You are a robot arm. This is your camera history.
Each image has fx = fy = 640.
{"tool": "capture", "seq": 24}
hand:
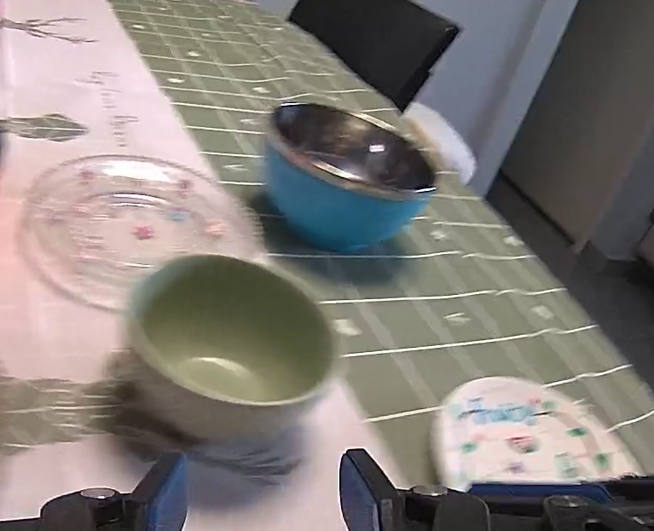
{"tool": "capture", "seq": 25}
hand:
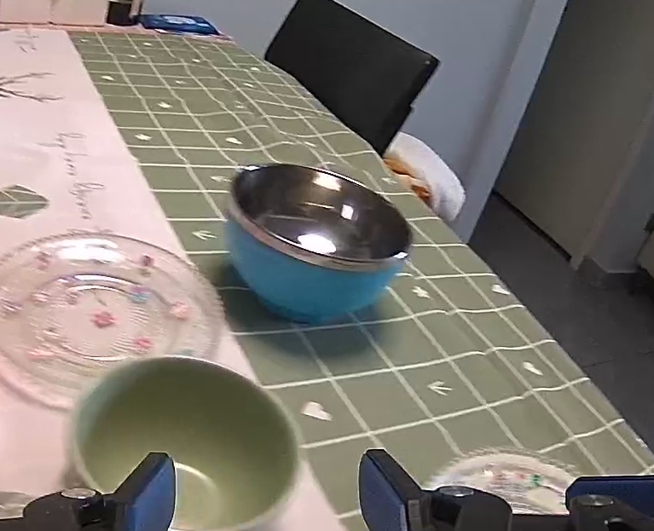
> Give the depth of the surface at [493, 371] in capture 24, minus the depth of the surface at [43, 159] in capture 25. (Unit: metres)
-0.114 m
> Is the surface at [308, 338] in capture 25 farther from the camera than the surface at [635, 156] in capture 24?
no
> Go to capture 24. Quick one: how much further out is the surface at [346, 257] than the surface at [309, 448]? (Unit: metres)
0.161 m
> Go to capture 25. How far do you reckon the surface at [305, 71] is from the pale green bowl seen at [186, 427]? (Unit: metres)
0.788 m
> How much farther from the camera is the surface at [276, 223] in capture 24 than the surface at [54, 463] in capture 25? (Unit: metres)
0.191 m
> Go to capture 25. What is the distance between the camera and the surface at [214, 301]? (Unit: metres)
0.426 m
